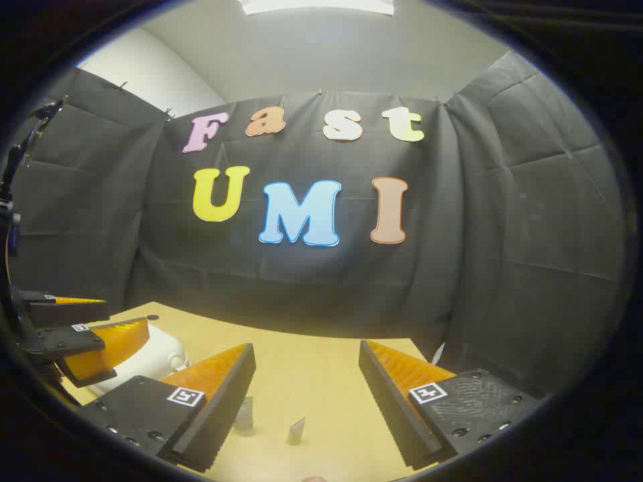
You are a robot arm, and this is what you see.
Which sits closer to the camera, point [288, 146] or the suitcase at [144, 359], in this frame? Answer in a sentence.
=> The closer one is the suitcase at [144, 359].
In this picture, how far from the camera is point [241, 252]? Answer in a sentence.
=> The camera is 86.7 cm from point [241, 252].
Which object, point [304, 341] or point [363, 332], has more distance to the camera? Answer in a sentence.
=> It would be point [363, 332].
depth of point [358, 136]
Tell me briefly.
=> 86.0 cm or so.
